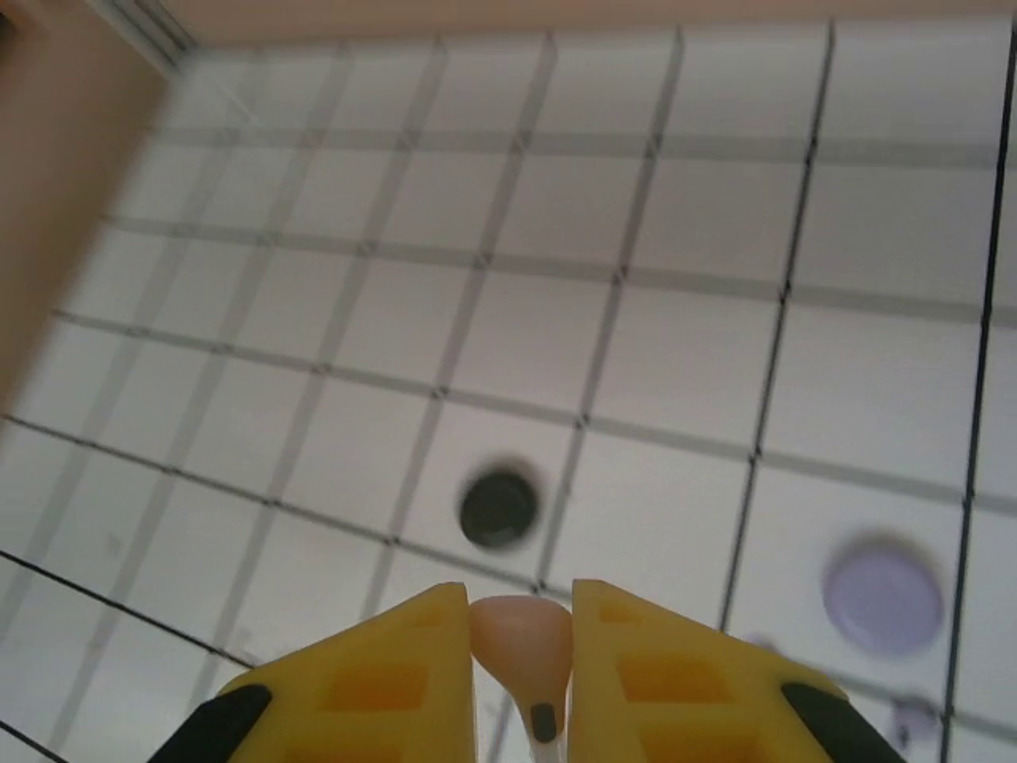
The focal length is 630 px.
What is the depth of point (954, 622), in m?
0.29
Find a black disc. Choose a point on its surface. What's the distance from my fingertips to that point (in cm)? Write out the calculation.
Where the fingertips would meet: at (522, 619), depth ≈ 9.3 cm
Black disc: at (499, 501), depth ≈ 36.4 cm
Ahead = object depth − fingertip depth = 36.4 − 9.3 = 27.1 cm
Right of the fingertips ≈ -0.7 cm
Down from the fingertips ≈ 3.1 cm
Total distance = √(ahead² + right² + down²) = √(27.1² + (-0.7)² + 3.1²) = 27.3 cm
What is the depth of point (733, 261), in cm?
38.4
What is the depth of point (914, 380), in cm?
33.0
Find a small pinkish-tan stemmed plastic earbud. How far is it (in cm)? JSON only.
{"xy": [520, 635], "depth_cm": 8.7}
